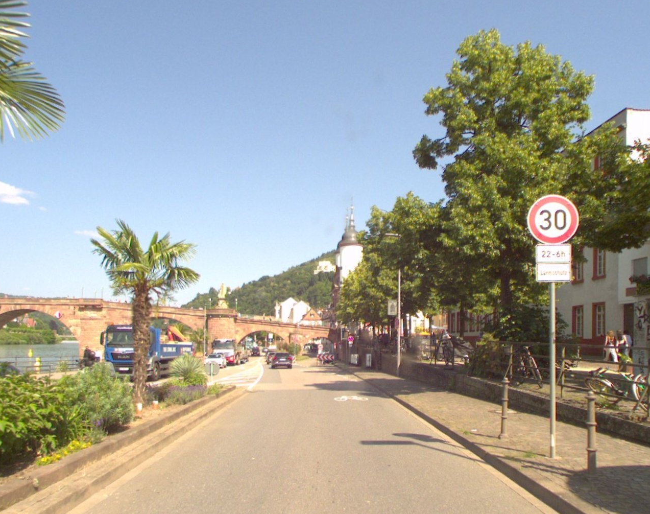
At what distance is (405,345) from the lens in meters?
27.4

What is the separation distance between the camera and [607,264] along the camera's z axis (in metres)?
31.4

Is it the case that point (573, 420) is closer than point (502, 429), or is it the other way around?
point (502, 429)

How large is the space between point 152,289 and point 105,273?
120 cm

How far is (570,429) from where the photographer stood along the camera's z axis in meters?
7.62

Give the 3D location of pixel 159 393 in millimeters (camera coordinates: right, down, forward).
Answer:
(-4303, 3476, 12346)

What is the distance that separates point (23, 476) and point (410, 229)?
11.7 m

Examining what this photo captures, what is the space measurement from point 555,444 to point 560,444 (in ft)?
0.36

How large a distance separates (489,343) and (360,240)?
17130 mm

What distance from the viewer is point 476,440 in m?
7.02

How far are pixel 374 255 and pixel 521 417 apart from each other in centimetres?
2106

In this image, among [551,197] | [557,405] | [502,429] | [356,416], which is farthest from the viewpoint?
[356,416]

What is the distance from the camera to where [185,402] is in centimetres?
1101

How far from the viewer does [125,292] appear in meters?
10.8

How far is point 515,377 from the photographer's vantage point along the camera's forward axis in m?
12.9

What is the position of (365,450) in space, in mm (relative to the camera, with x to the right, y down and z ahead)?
(592, 2758, 6847)

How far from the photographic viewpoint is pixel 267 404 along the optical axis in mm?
13001

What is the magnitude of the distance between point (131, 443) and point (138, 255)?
4509mm

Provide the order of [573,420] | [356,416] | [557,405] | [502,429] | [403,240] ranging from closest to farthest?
[502,429] → [573,420] → [557,405] → [356,416] → [403,240]

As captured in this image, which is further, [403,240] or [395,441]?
[403,240]

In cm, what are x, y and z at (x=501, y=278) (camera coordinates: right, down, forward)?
(521, 67, 1493)

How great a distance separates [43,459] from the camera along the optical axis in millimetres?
5551

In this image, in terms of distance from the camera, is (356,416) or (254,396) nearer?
(356,416)
